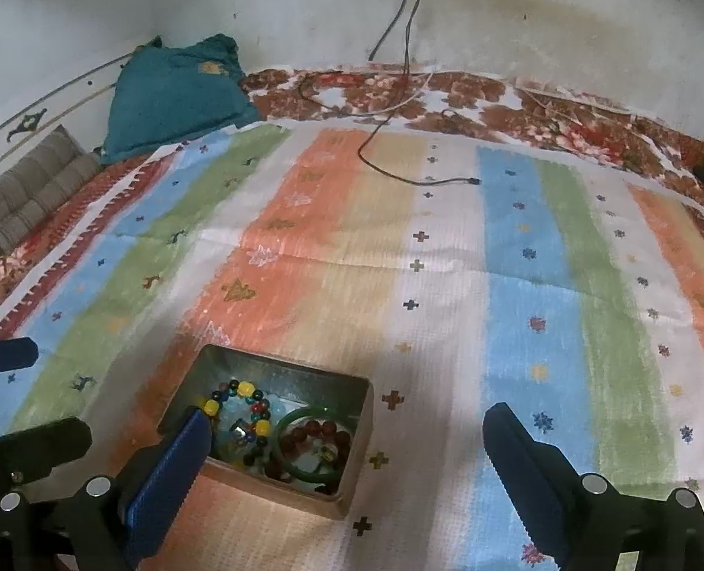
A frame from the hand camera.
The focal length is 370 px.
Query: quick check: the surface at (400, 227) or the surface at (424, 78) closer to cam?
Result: The surface at (400, 227) is nearer the lens.
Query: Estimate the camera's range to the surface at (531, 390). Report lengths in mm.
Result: Approximately 300 millimeters.
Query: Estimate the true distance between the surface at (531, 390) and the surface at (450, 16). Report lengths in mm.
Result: I'd say 971 millimeters.
